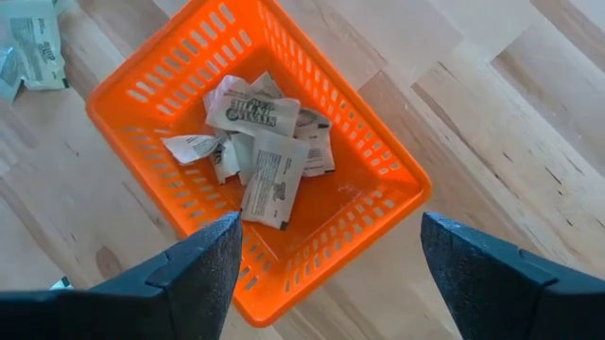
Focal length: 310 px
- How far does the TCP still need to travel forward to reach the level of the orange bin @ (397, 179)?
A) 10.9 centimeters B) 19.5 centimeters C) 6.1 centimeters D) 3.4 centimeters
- C)
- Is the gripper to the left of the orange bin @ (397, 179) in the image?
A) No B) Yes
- B)
